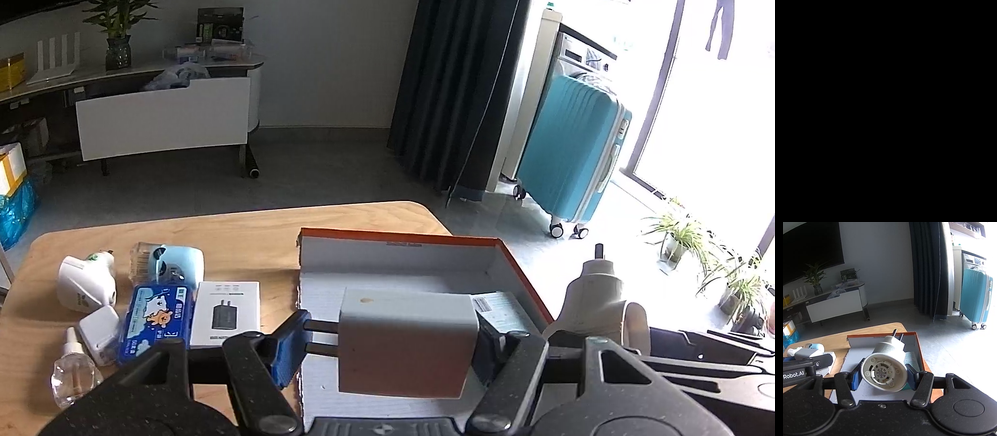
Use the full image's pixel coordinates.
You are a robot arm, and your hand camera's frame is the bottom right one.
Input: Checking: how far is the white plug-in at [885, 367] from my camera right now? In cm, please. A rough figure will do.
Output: 12
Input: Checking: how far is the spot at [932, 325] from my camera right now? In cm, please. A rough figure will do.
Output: 120
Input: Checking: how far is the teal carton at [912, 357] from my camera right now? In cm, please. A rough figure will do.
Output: 29
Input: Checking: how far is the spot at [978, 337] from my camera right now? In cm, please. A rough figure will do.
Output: 97
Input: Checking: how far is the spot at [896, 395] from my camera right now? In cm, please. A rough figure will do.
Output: 24
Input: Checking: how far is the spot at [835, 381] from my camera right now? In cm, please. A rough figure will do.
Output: 7
